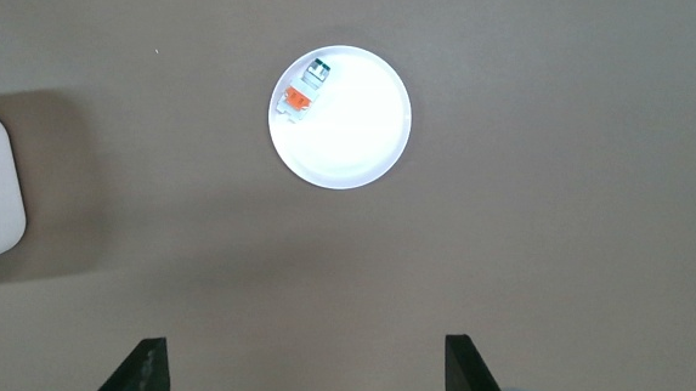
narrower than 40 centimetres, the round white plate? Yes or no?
Yes
